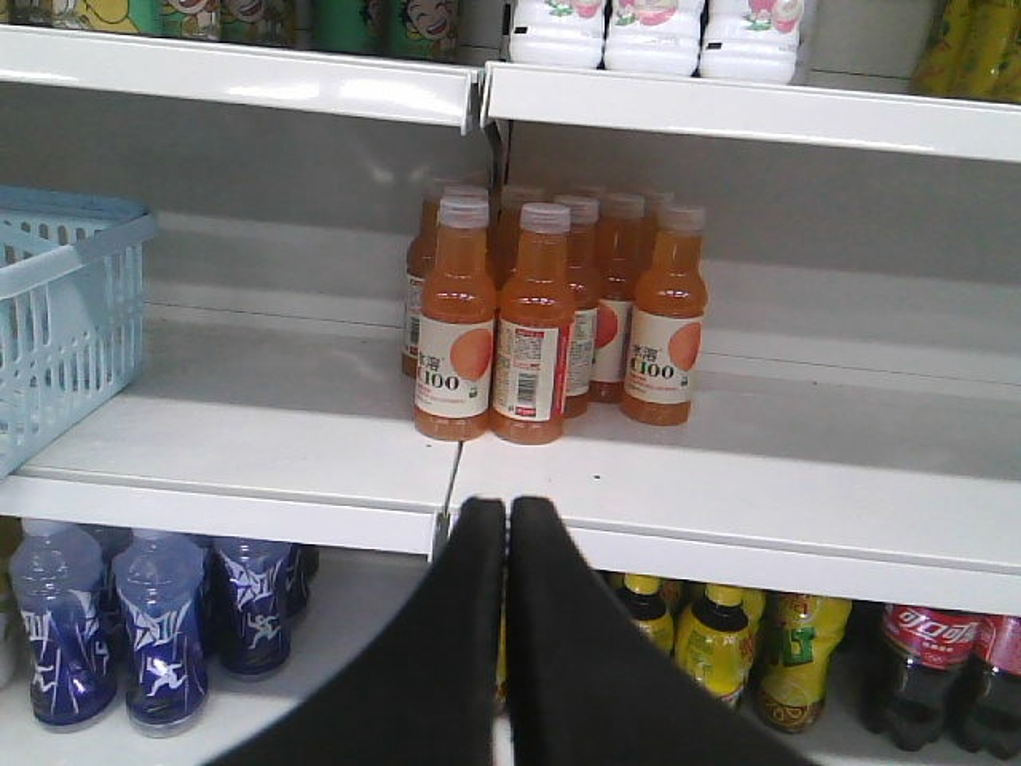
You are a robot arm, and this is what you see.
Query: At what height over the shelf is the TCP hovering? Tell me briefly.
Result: The drop is 238 millimeters.
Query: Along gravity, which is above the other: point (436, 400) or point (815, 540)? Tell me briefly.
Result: It's point (436, 400).
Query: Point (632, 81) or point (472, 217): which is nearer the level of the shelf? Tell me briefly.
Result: It's point (472, 217).
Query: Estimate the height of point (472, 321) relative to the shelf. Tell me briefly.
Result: Its height is 107 millimeters.
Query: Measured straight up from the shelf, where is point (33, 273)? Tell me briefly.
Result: Its height is 148 millimeters.
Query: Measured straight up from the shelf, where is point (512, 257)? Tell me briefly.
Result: It's 148 millimeters up.
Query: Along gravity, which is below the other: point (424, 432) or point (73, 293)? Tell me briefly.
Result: Point (424, 432) is lower.
